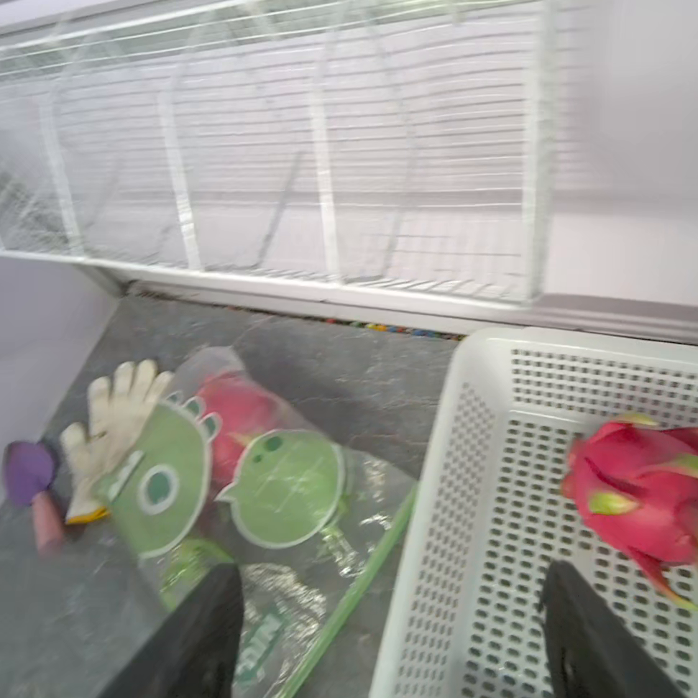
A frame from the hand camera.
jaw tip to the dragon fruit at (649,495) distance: 0.35 m
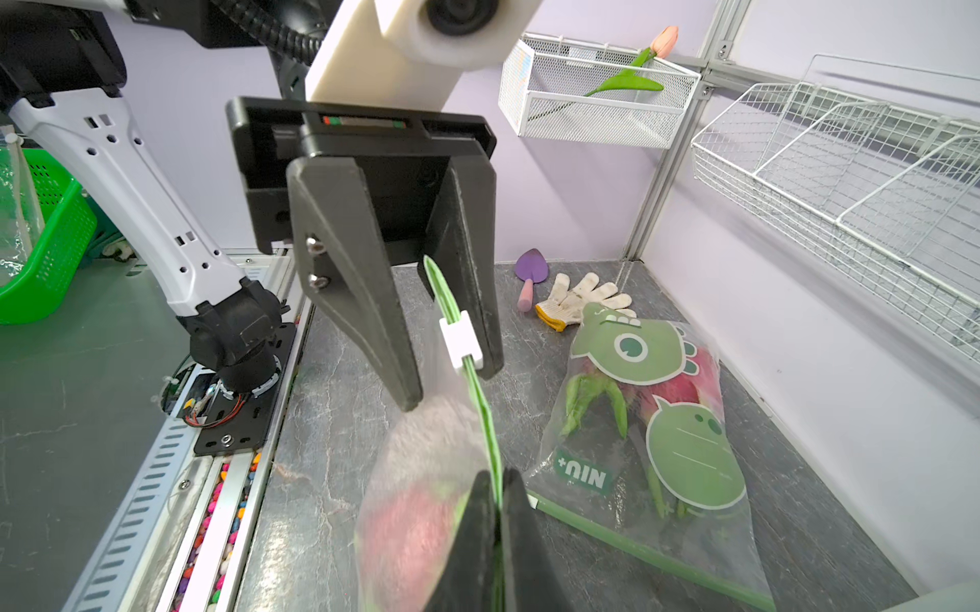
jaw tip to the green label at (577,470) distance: 0.35 m
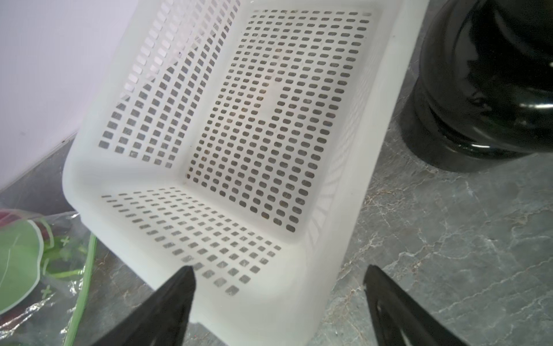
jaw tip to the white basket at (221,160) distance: 0.19 m
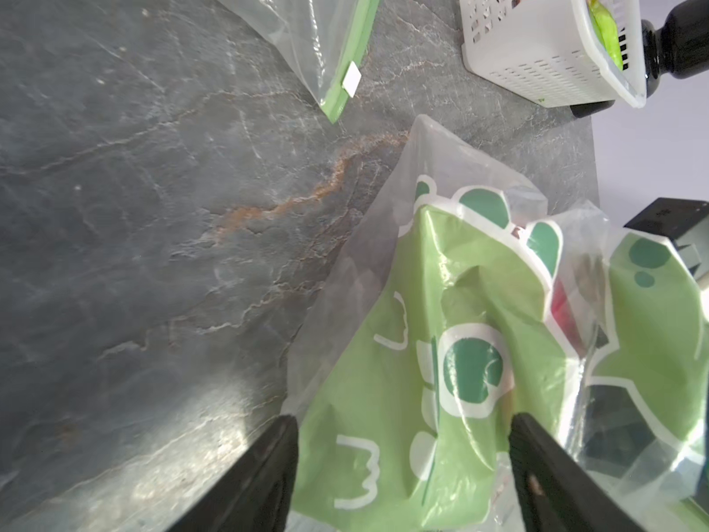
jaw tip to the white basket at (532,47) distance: 0.27 m
